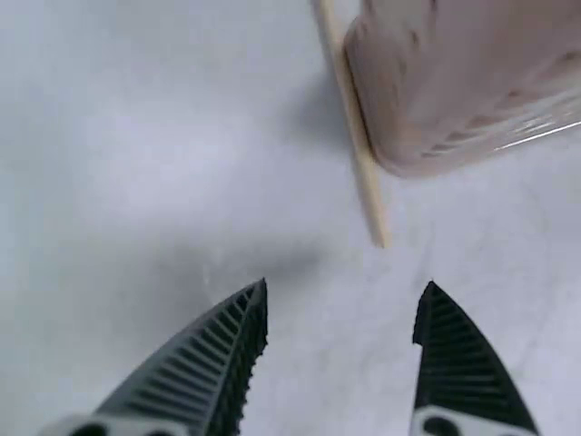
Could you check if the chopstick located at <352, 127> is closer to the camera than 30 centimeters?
yes

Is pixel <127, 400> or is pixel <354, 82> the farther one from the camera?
Probably pixel <354, 82>.

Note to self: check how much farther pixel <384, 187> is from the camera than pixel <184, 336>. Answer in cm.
Estimated 5.4 centimeters.

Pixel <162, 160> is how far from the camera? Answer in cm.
Roughly 16.1 centimeters from the viewpoint.

